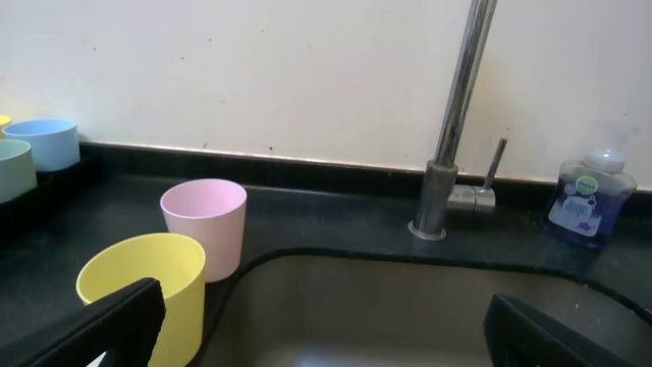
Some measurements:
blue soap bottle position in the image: column 592, row 199
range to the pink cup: 28.8 cm.
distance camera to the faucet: 37.7 cm.
